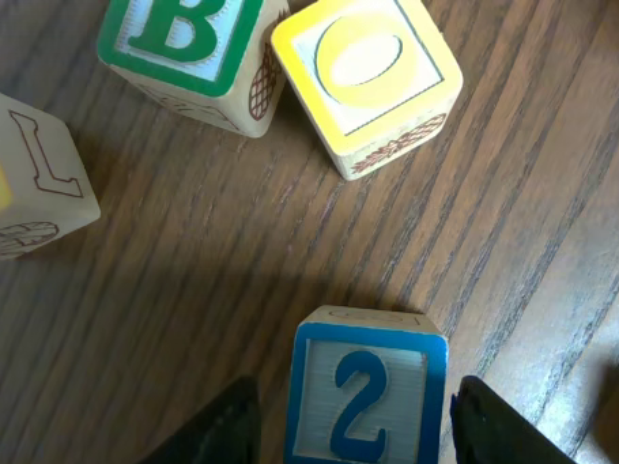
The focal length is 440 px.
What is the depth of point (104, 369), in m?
0.117
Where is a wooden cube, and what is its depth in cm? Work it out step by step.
Location: (370, 354)
Endpoints: (290, 389), (442, 403)
Apparent size = sqrt((442 - 290)^2 + (403 - 389)^2) = 153 px
True size: about 2.9 cm
Distance = focal length * true size / apparent size = 440 * 2.9 / 153 = 8.3 cm
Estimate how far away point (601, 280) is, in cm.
11.2
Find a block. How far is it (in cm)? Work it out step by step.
Location: (365, 56)
Endpoints: (304, 108), (439, 34)
Apparent size = sqrt((439 - 304)^2 + (108 - 34)^2) = 154 px
True size: about 3.0 cm
Distance = focal length * true size / apparent size = 440 * 3.0 / 154 = 8.6 cm
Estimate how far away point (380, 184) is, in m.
0.115
